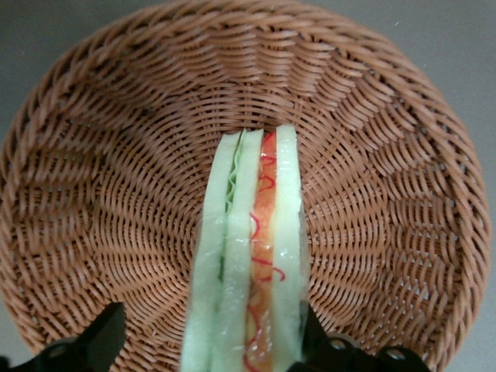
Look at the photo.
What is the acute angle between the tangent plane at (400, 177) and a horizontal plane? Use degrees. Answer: 60 degrees
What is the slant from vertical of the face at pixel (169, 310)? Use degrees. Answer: 88 degrees
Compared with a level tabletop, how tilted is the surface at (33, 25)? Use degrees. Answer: 0 degrees
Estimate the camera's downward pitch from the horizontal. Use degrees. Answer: 80 degrees
